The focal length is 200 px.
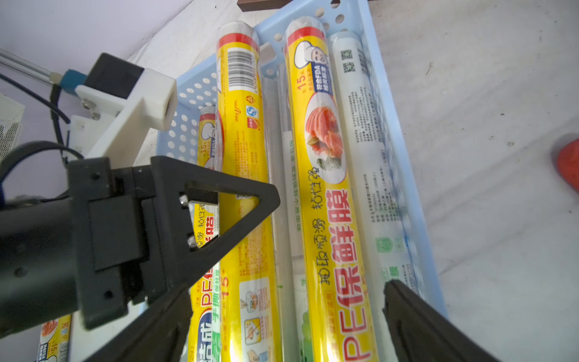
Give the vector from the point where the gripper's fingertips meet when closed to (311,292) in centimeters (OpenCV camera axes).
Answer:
(1.6, 2.0, 3.8)

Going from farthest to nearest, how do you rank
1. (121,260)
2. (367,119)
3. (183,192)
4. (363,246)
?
(367,119) → (363,246) → (183,192) → (121,260)

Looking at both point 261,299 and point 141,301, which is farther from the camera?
point 261,299

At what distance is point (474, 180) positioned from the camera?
165mm

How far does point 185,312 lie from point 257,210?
6.6 cm

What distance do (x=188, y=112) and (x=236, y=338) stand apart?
27.2 centimetres

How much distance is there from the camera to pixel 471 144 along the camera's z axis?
0.170 meters

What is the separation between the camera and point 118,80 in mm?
145

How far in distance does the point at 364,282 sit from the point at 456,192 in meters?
0.113

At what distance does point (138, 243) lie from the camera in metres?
0.098

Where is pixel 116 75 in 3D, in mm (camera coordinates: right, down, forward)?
(-122, -68, 146)

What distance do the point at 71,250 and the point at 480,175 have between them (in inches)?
10.75

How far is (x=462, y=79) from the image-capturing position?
18.2 centimetres

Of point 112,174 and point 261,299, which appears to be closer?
point 112,174

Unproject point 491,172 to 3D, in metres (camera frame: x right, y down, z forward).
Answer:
(0.164, -0.003, 0.161)

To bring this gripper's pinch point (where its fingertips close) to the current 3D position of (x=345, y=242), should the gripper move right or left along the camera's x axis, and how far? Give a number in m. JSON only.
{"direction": "right", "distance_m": 0.038}

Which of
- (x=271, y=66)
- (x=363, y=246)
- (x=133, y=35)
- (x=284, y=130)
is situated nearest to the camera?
(x=363, y=246)

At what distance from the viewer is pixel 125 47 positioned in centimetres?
56.2

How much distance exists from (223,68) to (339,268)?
177 millimetres

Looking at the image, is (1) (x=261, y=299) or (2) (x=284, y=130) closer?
(1) (x=261, y=299)

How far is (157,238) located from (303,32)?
18.5 cm

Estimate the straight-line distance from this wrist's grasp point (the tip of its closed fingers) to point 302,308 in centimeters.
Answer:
8.7

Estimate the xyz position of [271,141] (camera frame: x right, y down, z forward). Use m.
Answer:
(-0.016, -0.037, 0.220)

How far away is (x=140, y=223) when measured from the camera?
0.103 meters

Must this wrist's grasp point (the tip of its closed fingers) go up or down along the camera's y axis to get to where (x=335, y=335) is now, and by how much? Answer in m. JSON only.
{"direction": "down", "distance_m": 0.036}

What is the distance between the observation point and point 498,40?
0.175 metres

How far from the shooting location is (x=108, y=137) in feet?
0.418
